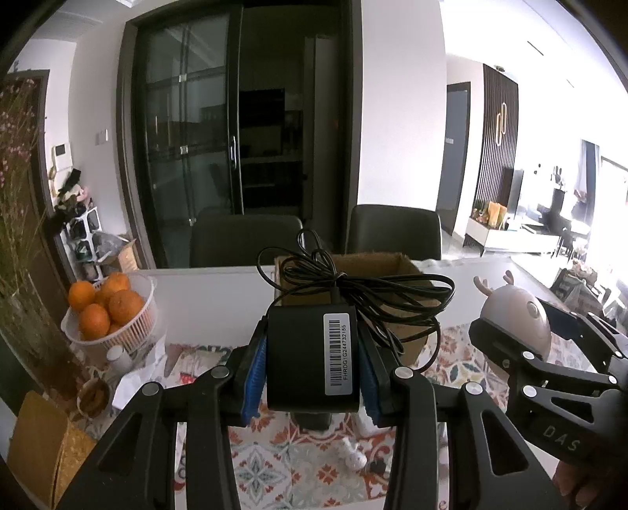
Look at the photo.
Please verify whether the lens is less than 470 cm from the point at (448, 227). Yes
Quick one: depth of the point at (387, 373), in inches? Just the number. 3.2
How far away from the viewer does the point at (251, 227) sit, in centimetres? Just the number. 70.6
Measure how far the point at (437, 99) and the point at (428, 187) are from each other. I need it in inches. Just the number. 24.8
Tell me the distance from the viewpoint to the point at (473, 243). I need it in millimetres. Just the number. 2393
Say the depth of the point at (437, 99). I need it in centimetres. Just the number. 112.9
